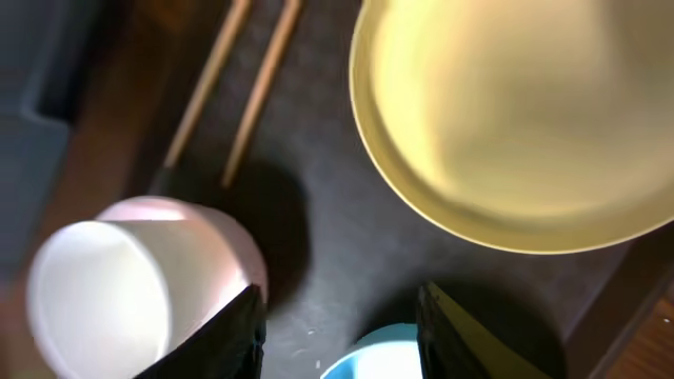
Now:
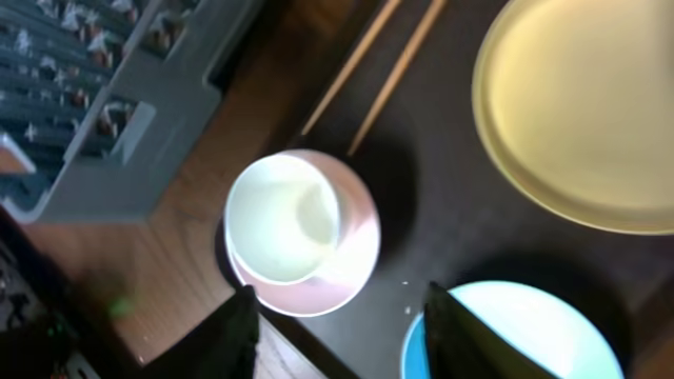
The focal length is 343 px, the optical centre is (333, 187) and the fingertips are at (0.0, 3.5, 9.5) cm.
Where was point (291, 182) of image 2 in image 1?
[119, 253]
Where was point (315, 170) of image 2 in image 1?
[135, 241]
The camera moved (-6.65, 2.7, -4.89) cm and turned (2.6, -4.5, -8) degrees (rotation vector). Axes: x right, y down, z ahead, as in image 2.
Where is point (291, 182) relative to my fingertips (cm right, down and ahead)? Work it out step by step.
Same point in image 1: (119, 253)
Lens distortion: small
Corrected for the turn = (119, 253) rotated by (-2.6, 4.5, 8) degrees = (145, 238)
Disparity in x = 145 - 291 = -146 px
Pixels from centre = 145 - 333 = -188 px
Depth = (focal length · move right - pixels from centre · move ahead) / disparity = (343 · (-6.65) - (-188) · (-4.89)) / (-146) = (-2280.95 - 919.32) / (-146) = -3200.27 / (-146) = 21.9 cm
Right of the camera = (x - centre x) · depth / focal length = (291 - 333) · 21.9 / 343 = -2.7 cm
Down from the camera = (y - centre y) · depth / focal length = (182 - 187) · 21.9 / 343 = -0.3 cm
From the fingertips = (right, down, depth) - fingertips = (-2.7, -0.3, 21.9) - (0.0, 3.5, 9.5) = (-2.7, -3.8, 12.4) cm
If I closed now, would that point be between the fingertips? no
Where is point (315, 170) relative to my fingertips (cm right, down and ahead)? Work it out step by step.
Same point in image 1: (135, 241)
Lens distortion: small
Corrected for the turn = (135, 241) rotated by (-2.6, 4.5, 8) degrees = (162, 229)
Disparity in x = 162 - 315 = -153 px
Pixels from centre = 162 - 333 = -171 px
Depth = (focal length · move right - pixels from centre · move ahead) / disparity = (343 · (-6.65) - (-171) · (-4.89)) / (-153) = (-2280.95 - 836.19) / (-153) = -3117.14 / (-153) = 20.4 cm
Right of the camera = (x - centre x) · depth / focal length = (315 - 333) · 20.4 / 343 = -1.1 cm
Down from the camera = (y - centre y) · depth / focal length = (170 - 187) · 20.4 / 343 = -1.0 cm
From the fingertips = (right, down, depth) - fingertips = (-1.1, -1.0, 20.4) - (0.0, 3.5, 9.5) = (-1.1, -4.5, 10.9) cm
If I closed now, would that point be between the fingertips? no
